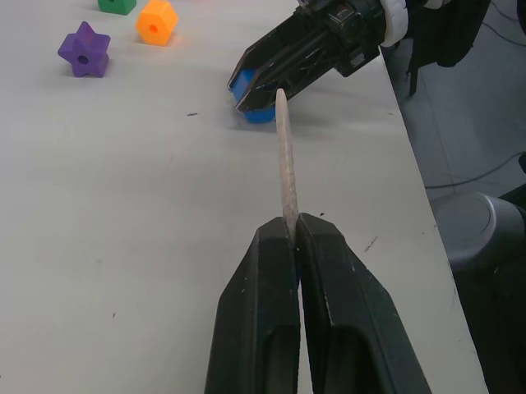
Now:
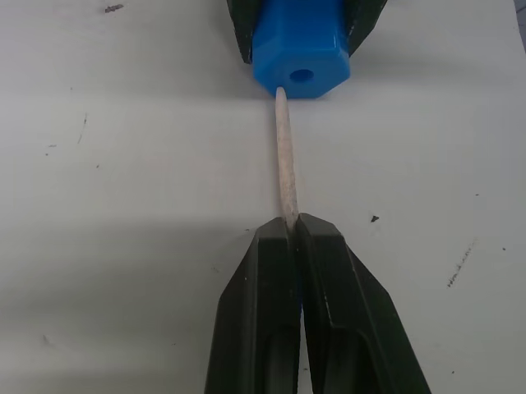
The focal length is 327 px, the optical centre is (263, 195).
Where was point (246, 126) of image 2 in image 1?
[265, 163]
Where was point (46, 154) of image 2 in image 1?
[159, 164]
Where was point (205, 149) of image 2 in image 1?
[242, 171]
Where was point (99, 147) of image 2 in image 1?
[186, 164]
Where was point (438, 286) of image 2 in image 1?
[371, 251]
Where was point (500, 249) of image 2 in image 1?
[411, 237]
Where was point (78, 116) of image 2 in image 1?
[178, 150]
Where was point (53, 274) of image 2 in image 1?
[154, 215]
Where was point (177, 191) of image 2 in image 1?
[225, 187]
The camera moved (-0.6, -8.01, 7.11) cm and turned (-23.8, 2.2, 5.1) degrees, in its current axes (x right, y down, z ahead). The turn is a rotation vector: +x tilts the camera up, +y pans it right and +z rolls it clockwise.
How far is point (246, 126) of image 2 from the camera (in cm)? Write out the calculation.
Same point in image 1: (265, 163)
Lens distortion: small
Corrected for the turn = (265, 163) rotated by (23.8, -2.2, -5.1) degrees = (242, 11)
Shift in y = 11 - 126 = -115 px
Pixels from centre = 11 - 195 = -184 px
Depth = (focal length * move down - pixels from centre * move ahead) / shift = (327 * (-8.01) - (-184) * 7.11) / (-115) = (-2619.27 - (-1308.24)) / (-115) = -1311.03 / (-115) = 11.4 cm
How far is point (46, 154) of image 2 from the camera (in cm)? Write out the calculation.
Same point in image 1: (159, 164)
Lens distortion: small
Corrected for the turn = (159, 164) rotated by (23.8, -2.2, -5.1) degrees = (120, 23)
Shift in y = 23 - 154 = -131 px
Pixels from centre = 23 - 195 = -172 px
Depth = (focal length * move down - pixels from centre * move ahead) / shift = (327 * (-8.01) - (-172) * 7.11) / (-131) = (-2619.27 - (-1222.92)) / (-131) = -1396.35 / (-131) = 10.7 cm
